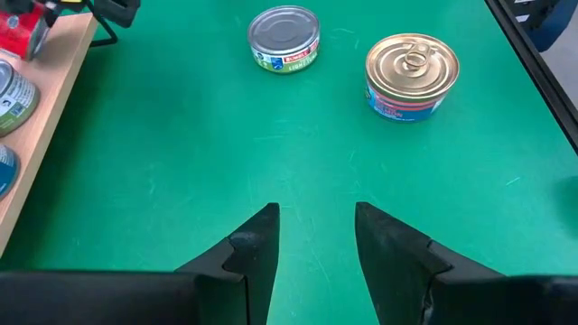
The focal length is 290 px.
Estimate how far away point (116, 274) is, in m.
0.035
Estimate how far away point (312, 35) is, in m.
0.328
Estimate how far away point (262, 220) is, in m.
0.088
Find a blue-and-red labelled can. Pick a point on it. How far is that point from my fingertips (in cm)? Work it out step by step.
Where the fingertips would meet: pixel (318, 216), depth ≈ 11.0 cm
Blue-and-red labelled can: pixel (412, 64), depth ≈ 27.7 cm
Forward = object depth − fingertip depth = 27.7 − 11.0 = 16.7 cm
Right of the fingertips ≈ 10.5 cm
Down from the fingertips ≈ -11.5 cm
Distance = √(forward² + right² + down²) = √(16.7² + 10.5² + (-11.5)²) = 22.8 cm
